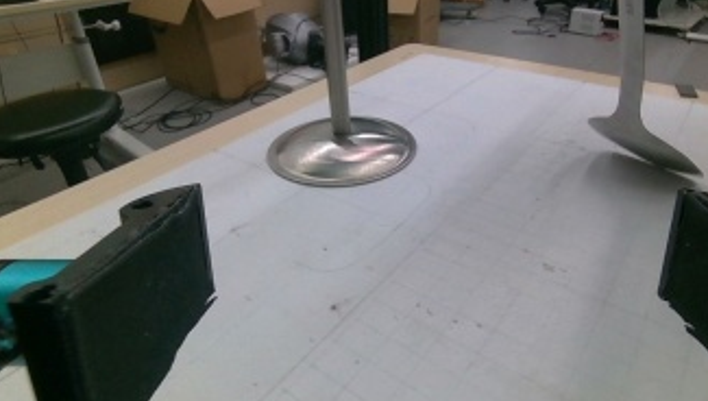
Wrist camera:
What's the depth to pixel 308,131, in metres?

0.50 metres, roughly.

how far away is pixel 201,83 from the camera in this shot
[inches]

91 inches or so.

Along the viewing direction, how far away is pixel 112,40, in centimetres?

About 238 centimetres from the camera.

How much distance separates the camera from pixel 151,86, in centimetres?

It's 260 centimetres away.

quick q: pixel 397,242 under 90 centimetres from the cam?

Yes

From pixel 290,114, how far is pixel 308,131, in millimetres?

Somewhere around 89 millimetres.

